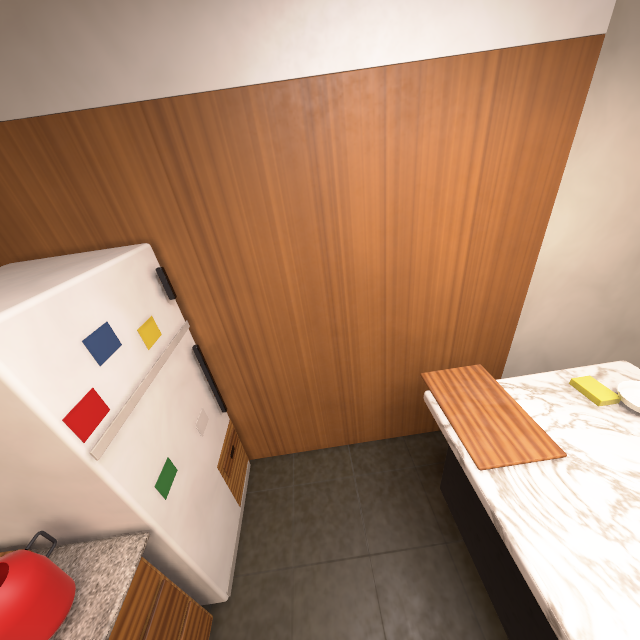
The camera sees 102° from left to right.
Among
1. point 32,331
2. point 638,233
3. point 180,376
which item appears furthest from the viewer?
point 638,233

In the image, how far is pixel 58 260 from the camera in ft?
3.54

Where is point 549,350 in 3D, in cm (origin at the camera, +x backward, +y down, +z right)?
(-203.5, 24.0, 180.6)

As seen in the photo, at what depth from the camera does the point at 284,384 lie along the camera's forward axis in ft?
5.64

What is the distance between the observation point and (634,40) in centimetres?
114.7

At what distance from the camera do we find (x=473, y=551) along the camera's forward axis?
4.218 feet

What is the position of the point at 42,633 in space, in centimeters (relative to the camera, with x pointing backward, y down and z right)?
(-70.1, 85.0, -75.2)

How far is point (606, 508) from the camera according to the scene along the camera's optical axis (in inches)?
31.76

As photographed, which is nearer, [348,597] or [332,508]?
[348,597]

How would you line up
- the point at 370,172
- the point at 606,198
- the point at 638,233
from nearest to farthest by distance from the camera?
the point at 370,172, the point at 606,198, the point at 638,233

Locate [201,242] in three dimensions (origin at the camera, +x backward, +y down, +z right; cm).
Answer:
(-123.1, -36.9, -56.4)

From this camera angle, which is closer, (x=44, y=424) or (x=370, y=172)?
(x=44, y=424)

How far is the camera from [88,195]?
3.608 ft

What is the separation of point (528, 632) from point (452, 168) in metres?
1.85

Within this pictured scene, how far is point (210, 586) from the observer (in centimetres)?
127.5

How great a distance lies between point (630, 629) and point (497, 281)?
1.31 m

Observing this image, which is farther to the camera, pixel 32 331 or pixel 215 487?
pixel 215 487

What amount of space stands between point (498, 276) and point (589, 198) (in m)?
0.70

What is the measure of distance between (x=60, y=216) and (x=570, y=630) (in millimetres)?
2167

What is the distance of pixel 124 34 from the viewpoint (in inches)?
34.55

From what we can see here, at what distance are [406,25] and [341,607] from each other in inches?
101.32

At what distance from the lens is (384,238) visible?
1293 mm

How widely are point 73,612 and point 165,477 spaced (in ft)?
1.24
